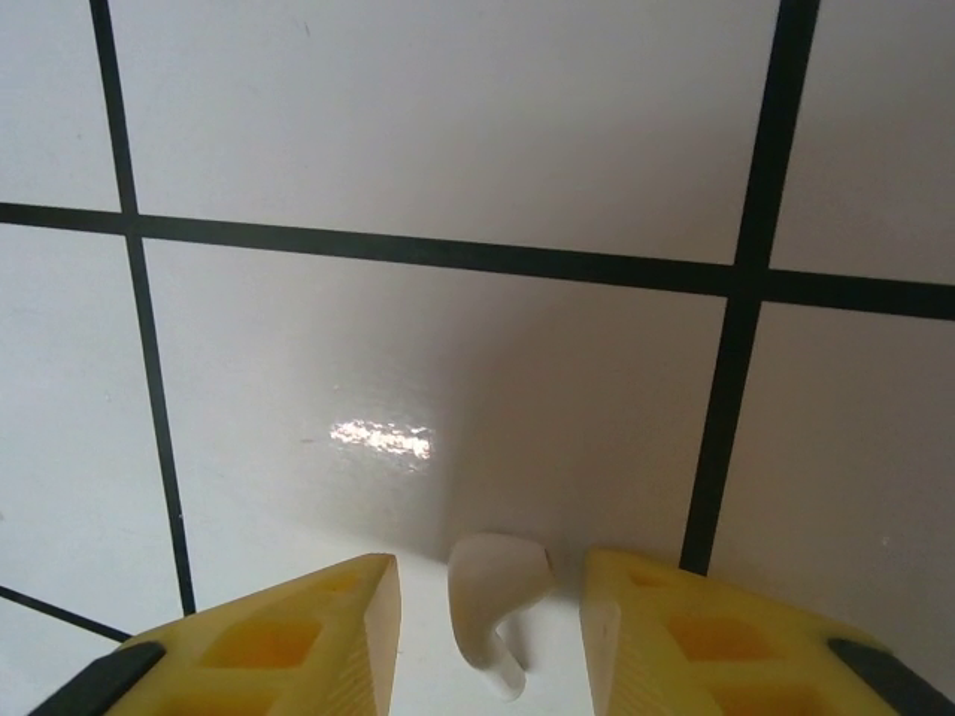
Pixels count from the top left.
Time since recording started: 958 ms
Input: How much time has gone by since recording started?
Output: 958 ms have gone by since recording started.
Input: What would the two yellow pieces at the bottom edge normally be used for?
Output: They are gripper fingers, used for grasping and holding objects.
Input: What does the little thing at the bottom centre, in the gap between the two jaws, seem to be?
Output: A white earbud
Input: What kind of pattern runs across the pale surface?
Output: Dark lines cross it to form a grid, like tiles.
